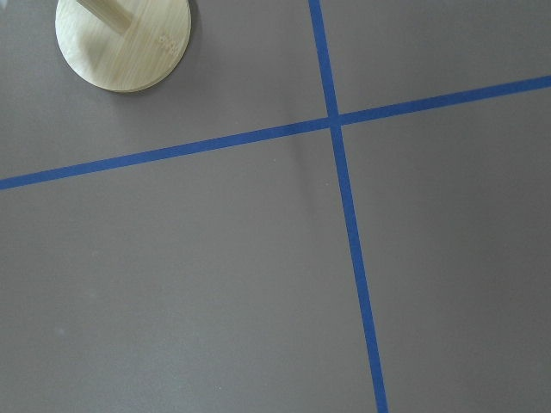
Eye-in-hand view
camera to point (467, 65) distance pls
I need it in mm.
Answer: 356 mm.
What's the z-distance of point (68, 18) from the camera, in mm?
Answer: 371 mm.
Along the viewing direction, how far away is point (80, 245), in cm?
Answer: 39.7 cm.
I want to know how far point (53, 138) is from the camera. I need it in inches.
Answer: 15.4 in.
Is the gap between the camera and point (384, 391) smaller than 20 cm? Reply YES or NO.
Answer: NO.
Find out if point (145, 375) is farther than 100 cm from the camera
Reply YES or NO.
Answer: NO.
